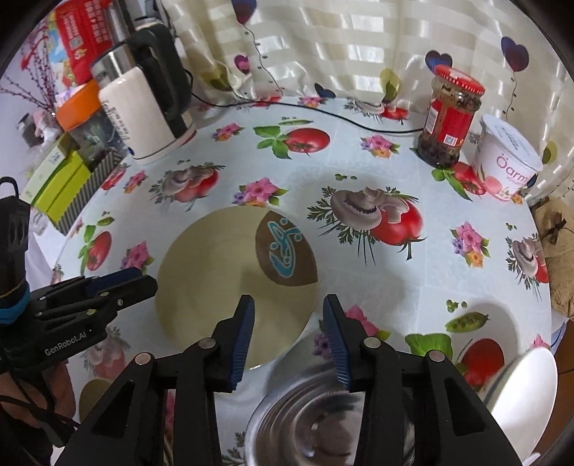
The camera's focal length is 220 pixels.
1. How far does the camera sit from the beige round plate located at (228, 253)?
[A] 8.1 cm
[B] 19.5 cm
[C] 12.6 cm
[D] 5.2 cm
[B]
